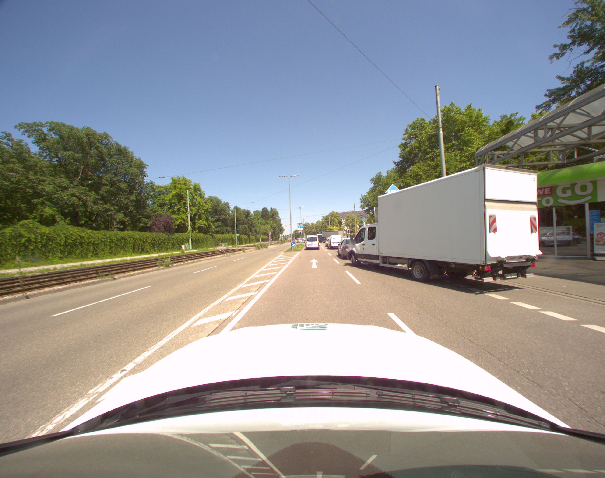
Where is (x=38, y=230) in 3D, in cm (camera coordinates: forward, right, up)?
(1764, -2089, 58)

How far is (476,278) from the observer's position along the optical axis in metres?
6.29

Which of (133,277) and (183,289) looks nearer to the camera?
(183,289)

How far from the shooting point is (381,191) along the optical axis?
58.4 m

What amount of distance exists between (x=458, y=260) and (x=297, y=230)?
43495mm

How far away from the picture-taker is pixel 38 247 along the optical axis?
17.5 m

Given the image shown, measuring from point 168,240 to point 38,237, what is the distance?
16531 millimetres

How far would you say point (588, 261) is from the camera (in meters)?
9.21

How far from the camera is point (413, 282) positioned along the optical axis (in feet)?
24.4

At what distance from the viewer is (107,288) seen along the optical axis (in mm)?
7849

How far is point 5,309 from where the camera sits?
5.57 metres

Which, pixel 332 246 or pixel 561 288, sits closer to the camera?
pixel 561 288

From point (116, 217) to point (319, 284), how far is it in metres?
33.7

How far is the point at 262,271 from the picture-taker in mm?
10524

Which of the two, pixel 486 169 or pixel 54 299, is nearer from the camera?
pixel 486 169

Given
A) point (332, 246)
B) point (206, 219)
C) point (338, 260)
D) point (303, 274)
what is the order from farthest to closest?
1. point (206, 219)
2. point (332, 246)
3. point (338, 260)
4. point (303, 274)

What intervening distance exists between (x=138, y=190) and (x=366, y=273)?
40389 mm

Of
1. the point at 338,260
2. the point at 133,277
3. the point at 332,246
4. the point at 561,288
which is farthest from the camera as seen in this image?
the point at 332,246

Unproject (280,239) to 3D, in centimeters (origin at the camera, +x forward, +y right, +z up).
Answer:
(6529, -749, -40)

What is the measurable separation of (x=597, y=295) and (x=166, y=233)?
40.1m

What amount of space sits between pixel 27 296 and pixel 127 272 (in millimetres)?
6047

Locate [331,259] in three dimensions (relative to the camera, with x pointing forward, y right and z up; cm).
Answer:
(1604, 178, -150)

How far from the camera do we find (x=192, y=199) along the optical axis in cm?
4629
